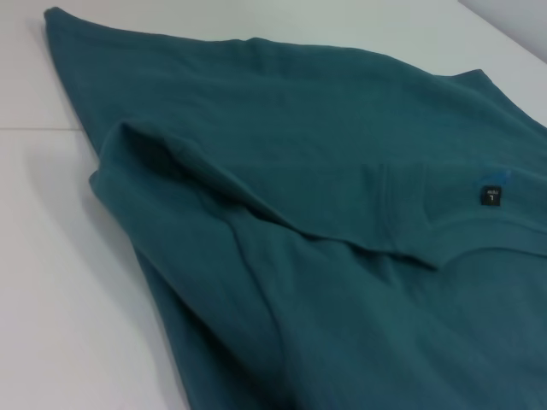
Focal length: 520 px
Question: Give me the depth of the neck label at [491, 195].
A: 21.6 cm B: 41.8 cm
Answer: B

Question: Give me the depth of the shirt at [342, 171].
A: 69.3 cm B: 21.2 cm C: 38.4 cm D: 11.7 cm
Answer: C

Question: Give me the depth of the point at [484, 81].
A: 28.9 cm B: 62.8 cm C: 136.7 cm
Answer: B

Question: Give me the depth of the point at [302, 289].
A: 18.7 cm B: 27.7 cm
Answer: B

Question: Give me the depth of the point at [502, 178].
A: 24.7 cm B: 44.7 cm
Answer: B

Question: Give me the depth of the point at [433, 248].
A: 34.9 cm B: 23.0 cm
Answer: A

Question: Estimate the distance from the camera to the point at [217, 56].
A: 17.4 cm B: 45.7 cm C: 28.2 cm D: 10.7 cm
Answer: B

